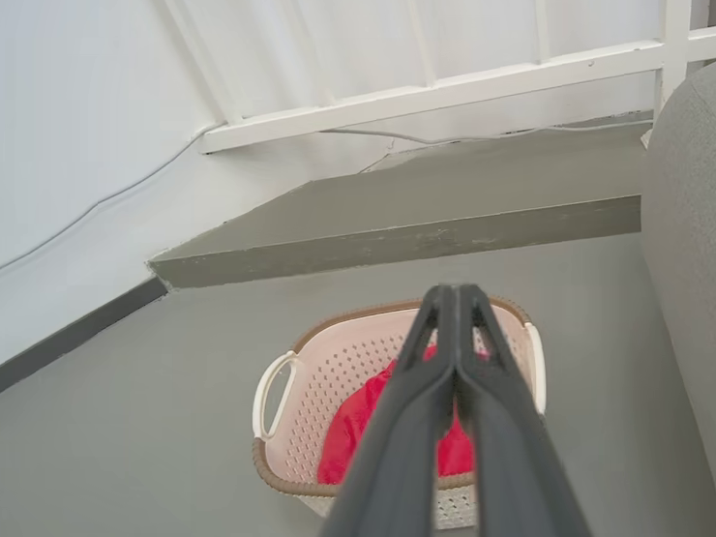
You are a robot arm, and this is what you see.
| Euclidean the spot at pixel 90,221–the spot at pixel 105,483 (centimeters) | 46.9 |
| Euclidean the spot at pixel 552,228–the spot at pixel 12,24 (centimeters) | 90.1 |
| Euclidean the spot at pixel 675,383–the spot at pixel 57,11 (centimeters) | 103.5 |
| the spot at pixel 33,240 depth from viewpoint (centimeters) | 91.4 |
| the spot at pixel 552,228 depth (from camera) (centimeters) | 75.4 |
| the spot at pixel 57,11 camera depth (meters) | 0.794 |
